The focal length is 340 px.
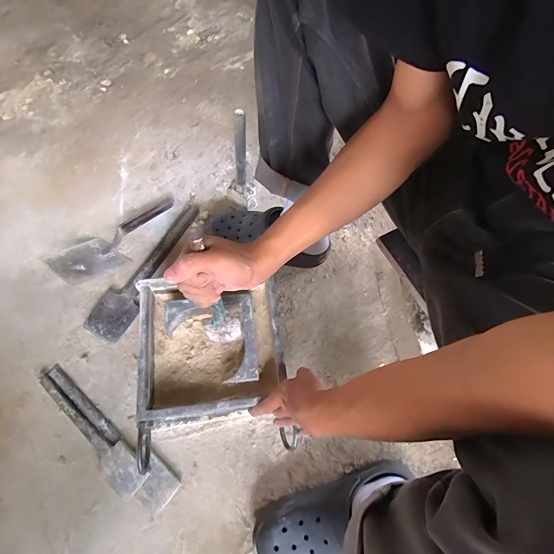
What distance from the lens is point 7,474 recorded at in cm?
58.1

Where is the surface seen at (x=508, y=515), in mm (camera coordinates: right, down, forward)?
(115, 119, 167)

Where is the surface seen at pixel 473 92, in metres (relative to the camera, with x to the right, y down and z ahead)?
(0.151, -0.142, 0.258)

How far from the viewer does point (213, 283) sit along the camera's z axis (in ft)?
1.217

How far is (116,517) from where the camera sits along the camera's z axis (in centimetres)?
55.6

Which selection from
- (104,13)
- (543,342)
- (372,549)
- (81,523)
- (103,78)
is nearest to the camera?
(543,342)

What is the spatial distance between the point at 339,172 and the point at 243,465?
0.512 meters

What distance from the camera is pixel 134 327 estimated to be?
0.670m

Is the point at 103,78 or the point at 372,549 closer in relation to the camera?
the point at 372,549

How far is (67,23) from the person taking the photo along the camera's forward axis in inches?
43.01

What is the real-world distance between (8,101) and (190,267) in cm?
96.4

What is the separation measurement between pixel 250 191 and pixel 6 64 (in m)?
0.928

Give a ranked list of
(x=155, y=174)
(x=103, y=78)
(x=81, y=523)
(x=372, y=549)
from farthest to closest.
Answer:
(x=103, y=78), (x=155, y=174), (x=81, y=523), (x=372, y=549)

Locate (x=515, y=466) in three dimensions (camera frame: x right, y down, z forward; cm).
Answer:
(13.3, 10.6, 18.8)

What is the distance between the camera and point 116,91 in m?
0.965

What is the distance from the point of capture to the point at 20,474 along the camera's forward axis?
58.3cm

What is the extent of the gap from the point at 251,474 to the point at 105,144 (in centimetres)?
83.5

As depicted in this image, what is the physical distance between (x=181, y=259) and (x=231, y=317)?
6.18 inches

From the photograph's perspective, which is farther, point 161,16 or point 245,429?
point 161,16

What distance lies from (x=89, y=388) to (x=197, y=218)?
41.0cm

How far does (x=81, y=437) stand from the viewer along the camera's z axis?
0.606m

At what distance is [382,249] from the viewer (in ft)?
1.834

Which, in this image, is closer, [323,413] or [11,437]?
[323,413]
